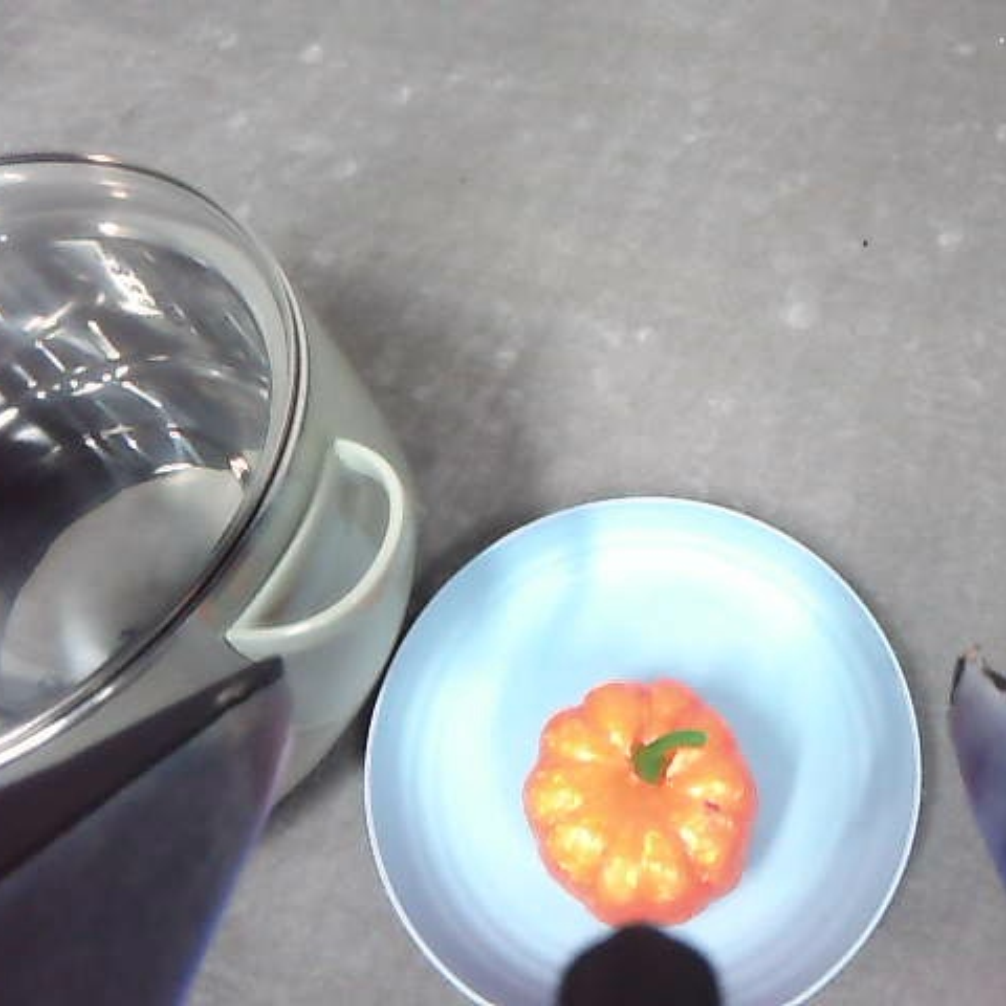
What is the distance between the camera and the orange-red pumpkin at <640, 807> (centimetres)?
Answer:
29.9 cm.
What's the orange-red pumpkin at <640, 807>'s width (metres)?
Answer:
0.071 m.
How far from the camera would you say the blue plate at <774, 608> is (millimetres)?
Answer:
380 mm.
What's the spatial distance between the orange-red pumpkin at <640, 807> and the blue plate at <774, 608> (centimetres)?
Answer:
11.2 cm.
